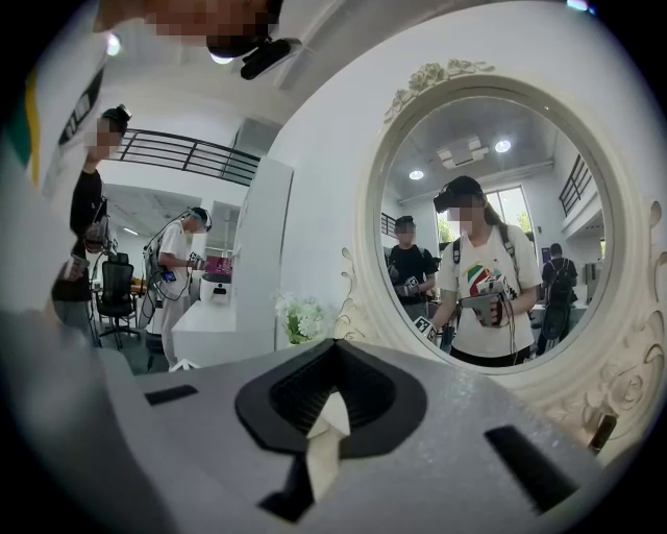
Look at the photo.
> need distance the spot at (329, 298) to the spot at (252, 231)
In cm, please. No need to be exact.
71cm.
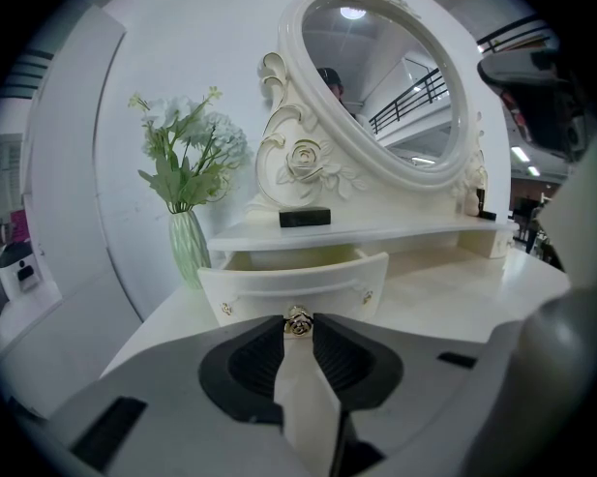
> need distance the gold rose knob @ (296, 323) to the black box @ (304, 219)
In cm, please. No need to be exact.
11cm.
